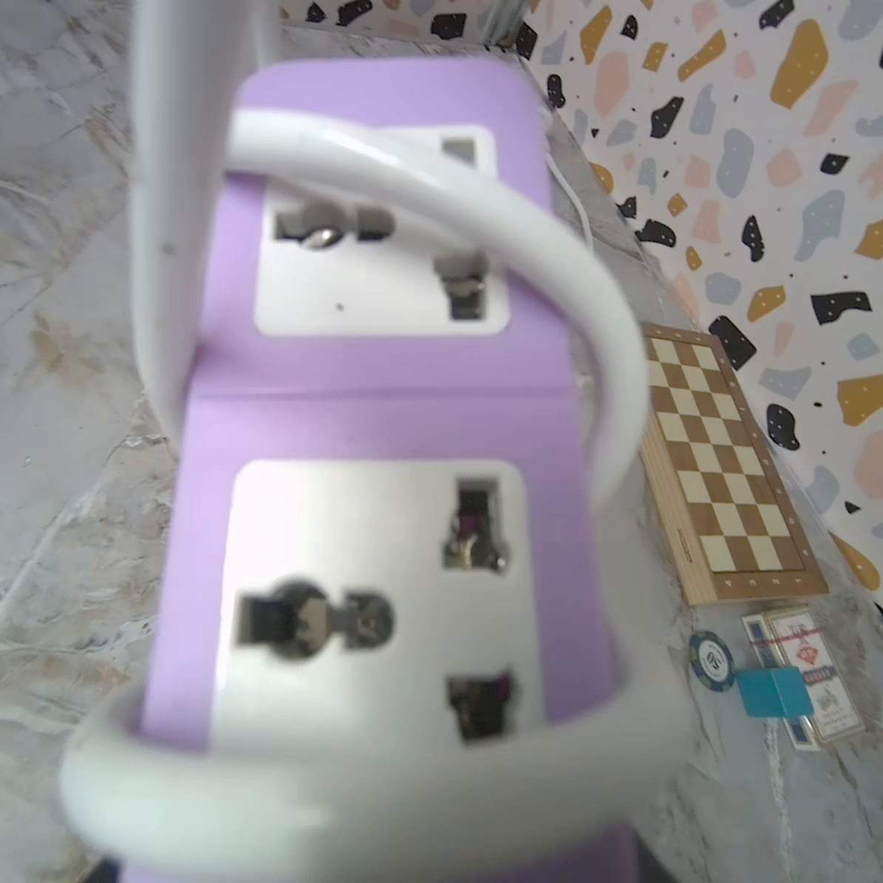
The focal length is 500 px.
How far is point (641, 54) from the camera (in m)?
0.579
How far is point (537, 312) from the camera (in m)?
0.071
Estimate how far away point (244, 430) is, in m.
0.066
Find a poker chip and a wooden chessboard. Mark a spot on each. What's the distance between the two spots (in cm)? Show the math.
Poker chip: pixel (711, 660), depth: about 37.4 cm
Wooden chessboard: pixel (740, 547), depth: about 39.1 cm
Difference across the image: about 8.4 cm
Depth difference = 39.1 - 37.4 = 1.7 cm
Straight-line distance = sqrt(difference across the image^2 + depth difference^2) = sqrt(8.4^2 + 1.7^2) = 8.6 cm
